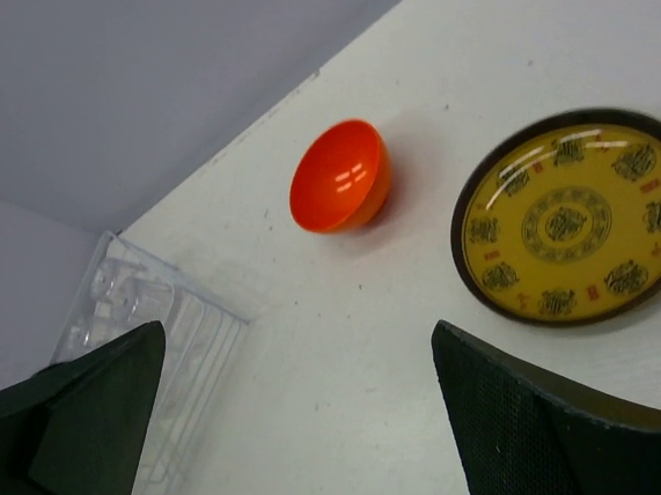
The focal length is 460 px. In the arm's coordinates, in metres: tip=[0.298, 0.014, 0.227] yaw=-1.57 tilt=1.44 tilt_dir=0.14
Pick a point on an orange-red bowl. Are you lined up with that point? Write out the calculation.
Orange-red bowl: at (340, 186)
Going straight down, the gripper lands at: (554, 402)
Offset right in the image ~ -0.134 m
Offset up in the image ~ 0.223 m
Image right, in the arm's axes = (cos(yaw), sin(yaw)) = (cos(-1.57), sin(-1.57)) = (0.001, -1.000)
Image up, in the arm's axes = (-sin(yaw), cos(yaw)) = (1.000, 0.001)
Move = offset right * image right + offset up * image up = -0.134 * (0.001, -1.000) + 0.223 * (1.000, 0.001) = (0.223, 0.134) m
New position = tip + move = (0.298, 0.014) + (0.223, 0.134) = (0.521, 0.148) m
Length of the move = sqrt(0.223**2 + 0.134**2) = 0.260 m
Lined up (within 0.02 m)? 0.260 >= 0.02, so no
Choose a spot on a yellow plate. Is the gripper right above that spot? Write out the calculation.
Yellow plate: at (557, 234)
Going straight down, the gripper lands at: (554, 402)
Offset right in the image ~ 0.031 m
Offset up in the image ~ 0.104 m
Image right, in the arm's axes = (cos(yaw), sin(yaw)) = (cos(-1.57), sin(-1.57)) = (0.001, -1.000)
Image up, in the arm's axes = (-sin(yaw), cos(yaw)) = (1.000, 0.001)
Move = offset right * image right + offset up * image up = 0.031 * (0.001, -1.000) + 0.104 * (1.000, 0.001) = (0.104, -0.031) m
New position = tip + move = (0.298, 0.014) + (0.104, -0.031) = (0.402, -0.017) m
Length of the move = sqrt(0.104**2 + (-0.031)**2) = 0.109 m
Lined up (within 0.02 m)? 0.109 >= 0.02, so no
